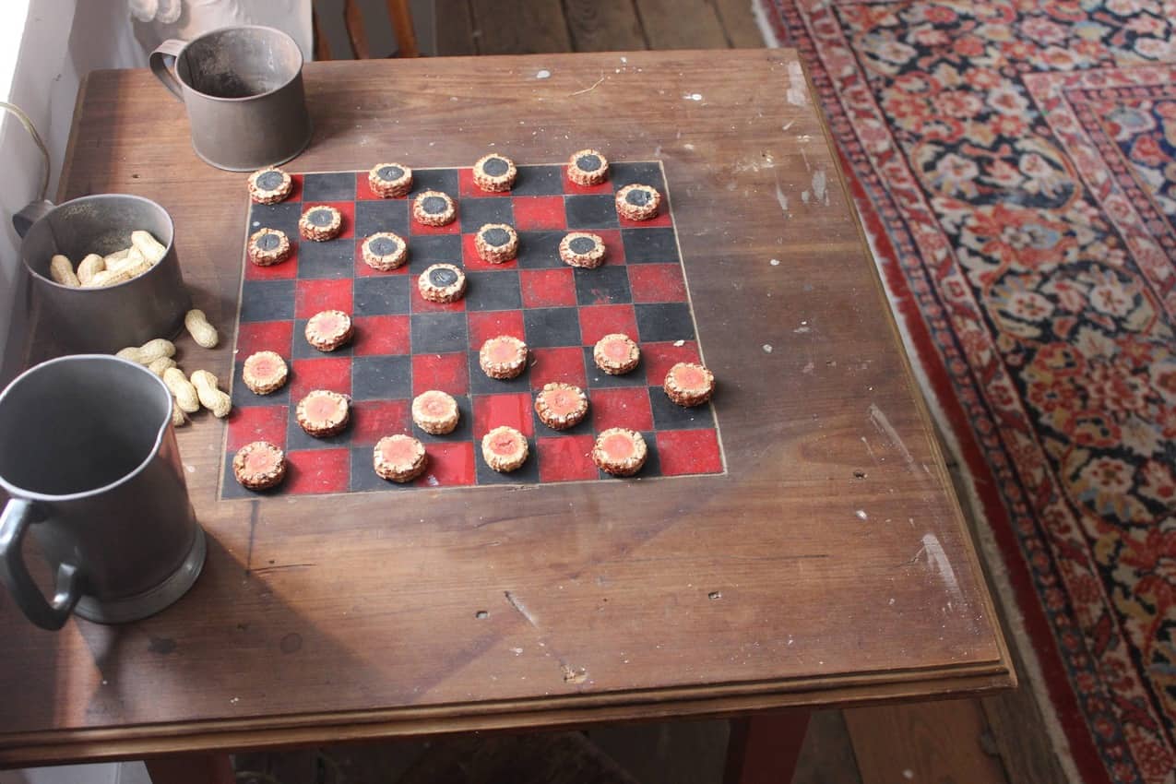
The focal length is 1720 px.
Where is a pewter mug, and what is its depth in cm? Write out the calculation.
Position in the image: (111, 302)
Edge pixels: (35, 204), (162, 335)
Size in the image = sqrt((162 - 35)**2 + (335 - 204)**2) = 182 px
True size ~ 12.5 cm
Depth = focal length * true size / size in the image = 1720 * 12.5 / 182 = 118.1 cm
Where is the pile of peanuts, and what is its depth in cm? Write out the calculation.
Position in the image: (176, 376)
Edge pixels: (161, 338), (218, 418)
Size in the image = sqrt((218 - 161)**2 + (418 - 338)**2) = 98 px
True size ~ 6.6 cm
Depth = focal length * true size / size in the image = 1720 * 6.6 / 98 = 115.8 cm
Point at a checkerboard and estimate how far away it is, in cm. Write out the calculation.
Position in the image: (461, 328)
Edge pixels: (239, 342), (694, 325)
Size in the image = sqrt((694 - 239)**2 + (342 - 325)**2) = 455 px
True size ~ 32.5 cm
Depth = focal length * true size / size in the image = 1720 * 32.5 / 455 = 122.9 cm
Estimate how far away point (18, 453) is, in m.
1.03
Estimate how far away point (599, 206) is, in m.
1.32
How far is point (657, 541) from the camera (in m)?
1.11
